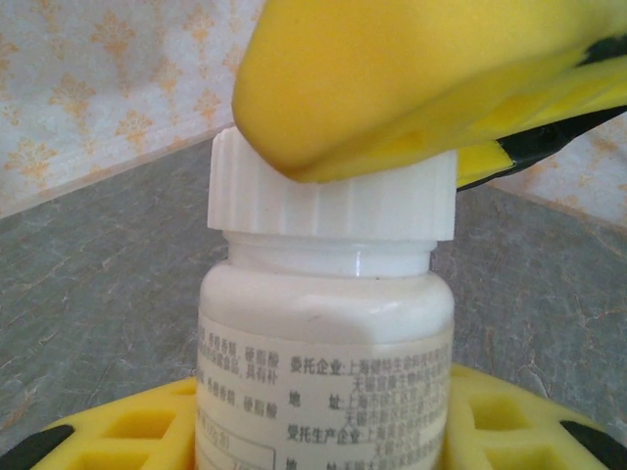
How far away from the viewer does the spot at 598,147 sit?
Approx. 0.542 metres
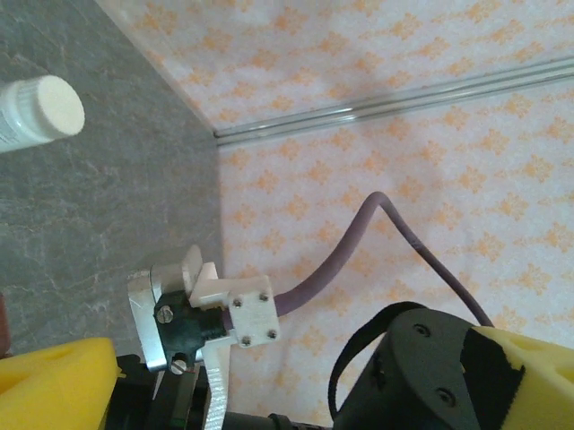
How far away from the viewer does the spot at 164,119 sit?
Approx. 0.571 metres
